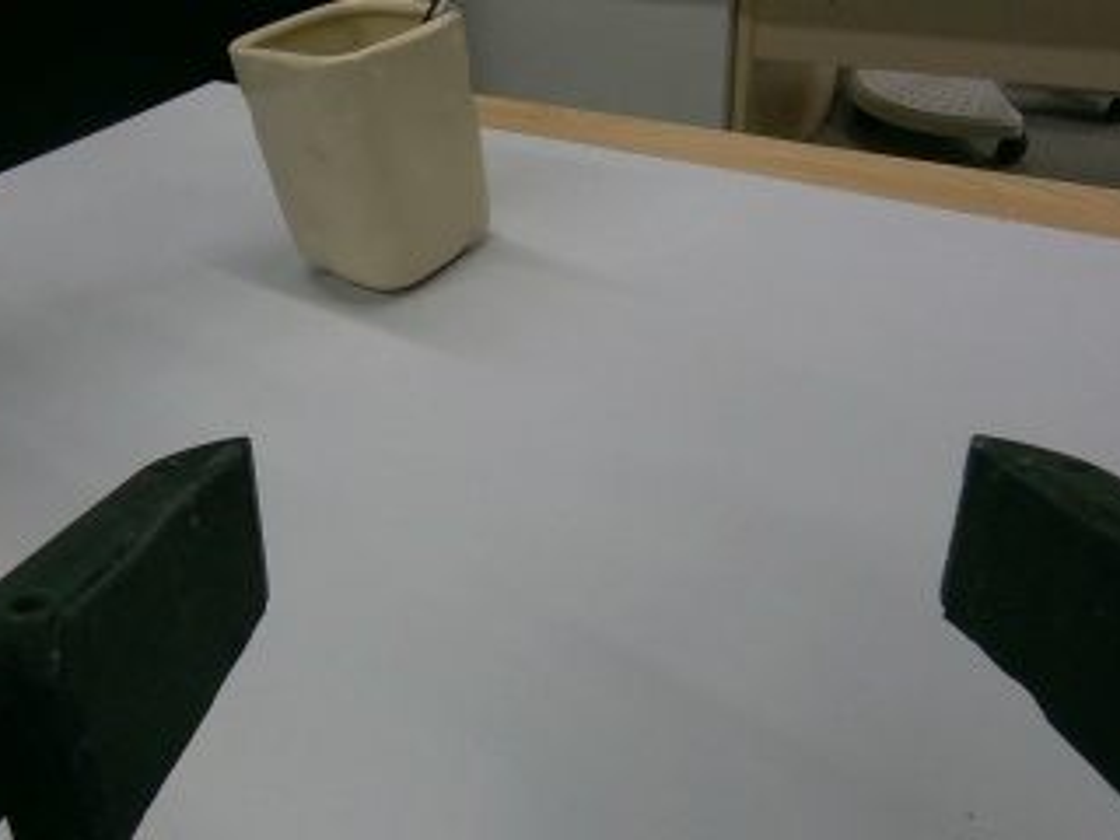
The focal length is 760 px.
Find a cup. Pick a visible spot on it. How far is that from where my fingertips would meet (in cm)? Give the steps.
Where the fingertips would meet: at (593, 477), depth ≈ 11.2 cm
Cup: at (351, 71), depth ≈ 28.6 cm
Ahead = object depth - fingertip depth = 28.6 - 11.2 = 17.4 cm
Right of the fingertips ≈ -7.7 cm
Down from the fingertips ≈ -14.1 cm
Straight-line distance = sqrt(ahead^2 + right^2 + down^2) = sqrt(17.4^2 + (-7.7)^2 + (-14.1)^2) = 23.7 cm
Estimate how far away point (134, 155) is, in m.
0.537
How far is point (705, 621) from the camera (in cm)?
21.4
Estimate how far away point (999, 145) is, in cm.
164.7
